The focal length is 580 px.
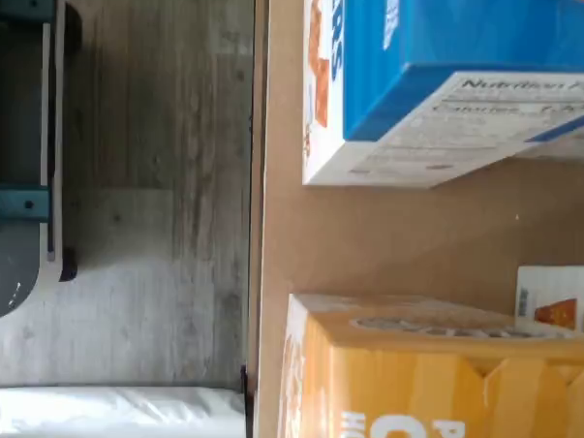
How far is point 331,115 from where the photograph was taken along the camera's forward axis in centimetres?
22.2

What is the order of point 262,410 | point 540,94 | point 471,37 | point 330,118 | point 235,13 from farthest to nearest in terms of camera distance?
point 235,13 → point 262,410 → point 330,118 → point 540,94 → point 471,37

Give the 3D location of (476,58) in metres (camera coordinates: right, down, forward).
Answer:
(0.037, -0.032, 0.118)

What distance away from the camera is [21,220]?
0.665 metres

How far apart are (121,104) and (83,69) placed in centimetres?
8.8

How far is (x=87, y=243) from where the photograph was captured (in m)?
1.013

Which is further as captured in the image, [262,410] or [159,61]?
[159,61]

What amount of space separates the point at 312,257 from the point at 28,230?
489 mm

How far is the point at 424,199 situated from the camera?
0.331m

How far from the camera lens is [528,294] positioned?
12.47 inches

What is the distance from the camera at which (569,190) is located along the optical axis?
338 millimetres

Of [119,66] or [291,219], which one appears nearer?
[291,219]

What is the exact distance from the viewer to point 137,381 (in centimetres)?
100.1

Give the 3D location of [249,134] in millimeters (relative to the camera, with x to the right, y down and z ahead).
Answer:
(-77, -153, 1057)

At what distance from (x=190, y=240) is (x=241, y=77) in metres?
0.309

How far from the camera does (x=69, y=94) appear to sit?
3.389 feet

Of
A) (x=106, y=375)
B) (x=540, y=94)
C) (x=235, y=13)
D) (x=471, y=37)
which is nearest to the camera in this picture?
(x=471, y=37)

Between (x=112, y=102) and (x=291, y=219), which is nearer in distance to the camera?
(x=291, y=219)

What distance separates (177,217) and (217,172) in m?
0.107

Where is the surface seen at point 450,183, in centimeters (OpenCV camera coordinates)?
(9.0, -2.0, 33.3)

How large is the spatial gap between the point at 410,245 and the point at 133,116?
32.09 inches

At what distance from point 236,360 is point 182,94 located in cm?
48.2

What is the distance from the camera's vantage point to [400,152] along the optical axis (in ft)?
0.717
